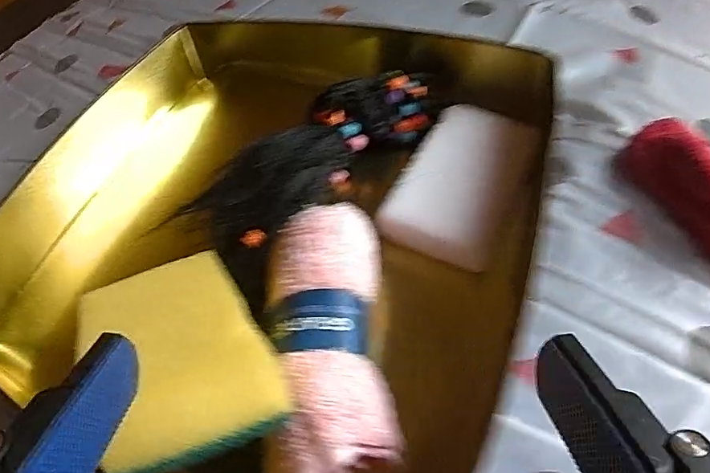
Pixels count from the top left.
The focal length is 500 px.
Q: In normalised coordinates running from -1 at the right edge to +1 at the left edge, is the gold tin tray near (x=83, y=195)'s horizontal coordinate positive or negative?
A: Positive
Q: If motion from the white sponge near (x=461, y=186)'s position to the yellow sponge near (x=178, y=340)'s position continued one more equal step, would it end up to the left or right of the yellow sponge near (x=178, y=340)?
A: Left
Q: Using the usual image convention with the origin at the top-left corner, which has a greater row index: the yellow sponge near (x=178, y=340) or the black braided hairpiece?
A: The yellow sponge
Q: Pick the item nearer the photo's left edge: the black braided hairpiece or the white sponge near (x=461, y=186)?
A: The black braided hairpiece
